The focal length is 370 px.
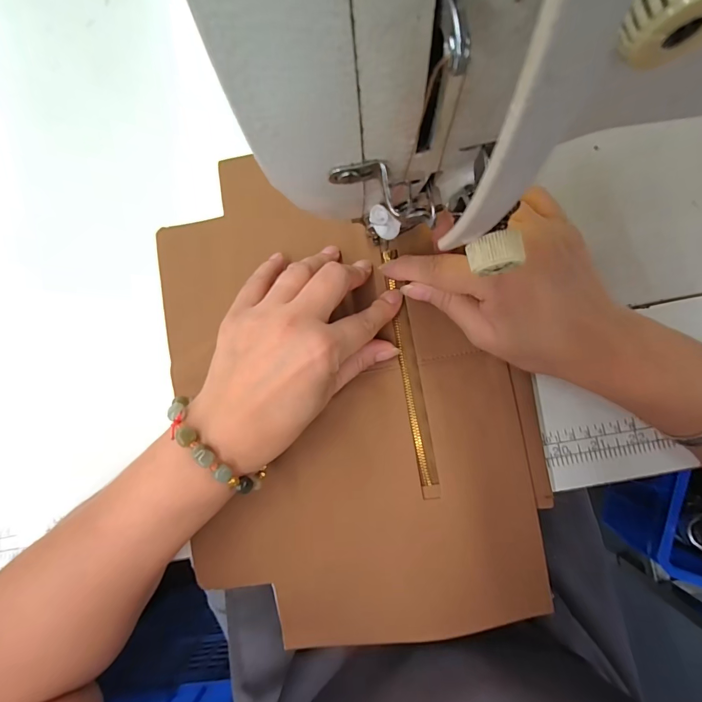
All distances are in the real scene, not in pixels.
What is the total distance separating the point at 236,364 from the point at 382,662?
224 mm

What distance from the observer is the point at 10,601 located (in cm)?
19.8

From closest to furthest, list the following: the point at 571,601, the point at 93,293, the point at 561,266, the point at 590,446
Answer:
1. the point at 561,266
2. the point at 590,446
3. the point at 571,601
4. the point at 93,293

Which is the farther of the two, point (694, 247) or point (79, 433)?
point (79, 433)

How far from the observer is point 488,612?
9.53 inches

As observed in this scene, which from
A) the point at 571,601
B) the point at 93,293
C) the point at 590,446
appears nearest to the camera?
the point at 590,446

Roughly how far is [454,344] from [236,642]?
1.230 ft

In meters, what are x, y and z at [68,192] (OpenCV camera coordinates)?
(-0.303, -0.170, 0.394)

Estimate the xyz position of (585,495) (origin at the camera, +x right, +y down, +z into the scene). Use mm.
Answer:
(263, 162, 410)

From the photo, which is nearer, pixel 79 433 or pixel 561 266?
pixel 561 266

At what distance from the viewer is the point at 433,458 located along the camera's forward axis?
24.9 cm

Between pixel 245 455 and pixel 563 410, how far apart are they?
0.697 ft

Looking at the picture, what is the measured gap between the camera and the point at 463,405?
250mm

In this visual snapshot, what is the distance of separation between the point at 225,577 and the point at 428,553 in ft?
0.47

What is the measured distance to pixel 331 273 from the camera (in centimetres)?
22.1

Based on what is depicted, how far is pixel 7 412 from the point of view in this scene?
0.36 meters

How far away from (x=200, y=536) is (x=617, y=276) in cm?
34.9

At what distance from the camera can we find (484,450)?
246mm

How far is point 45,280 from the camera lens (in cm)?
37.8

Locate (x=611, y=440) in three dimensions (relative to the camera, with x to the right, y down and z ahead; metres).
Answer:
(0.177, 0.061, 0.248)

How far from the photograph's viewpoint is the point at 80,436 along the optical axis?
1.392ft

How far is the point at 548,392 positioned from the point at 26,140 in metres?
0.52

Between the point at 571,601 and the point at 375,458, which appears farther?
the point at 571,601
